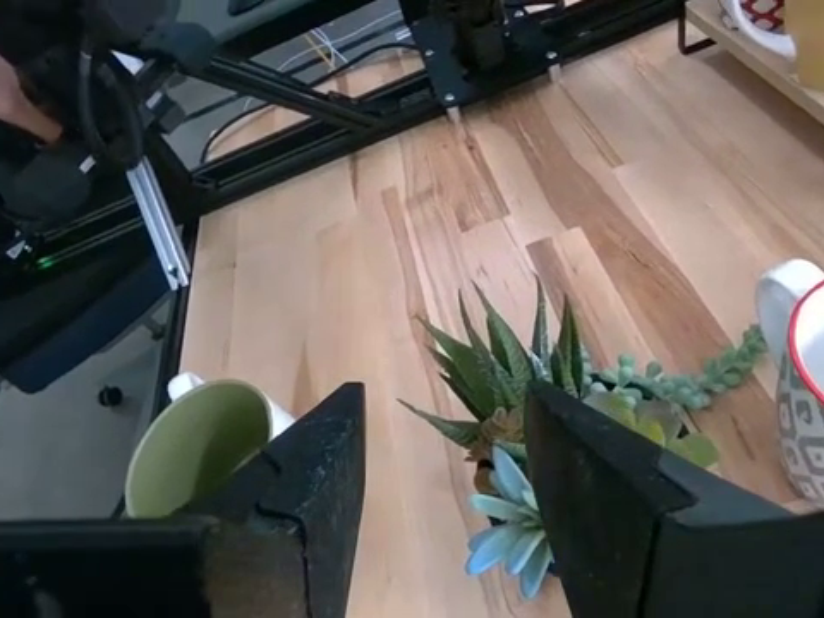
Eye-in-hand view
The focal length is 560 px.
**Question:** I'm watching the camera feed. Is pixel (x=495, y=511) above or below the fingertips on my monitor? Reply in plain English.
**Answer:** Pixel (x=495, y=511) appears below the fingertips in the photo.

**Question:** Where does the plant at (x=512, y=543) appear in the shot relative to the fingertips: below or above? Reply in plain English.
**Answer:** In the shot, the plant at (x=512, y=543) is below the fingertips.

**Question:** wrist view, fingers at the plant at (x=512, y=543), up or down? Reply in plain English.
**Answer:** I'd say down.

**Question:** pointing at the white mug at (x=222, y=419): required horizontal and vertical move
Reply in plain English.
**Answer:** 12.1 centimetres left and 13.1 centimetres down should do it.

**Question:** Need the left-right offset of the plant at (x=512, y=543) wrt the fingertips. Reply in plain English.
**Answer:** It comes to 3.6 centimetres right.

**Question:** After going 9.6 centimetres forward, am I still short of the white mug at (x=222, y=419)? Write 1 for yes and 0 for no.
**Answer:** 1

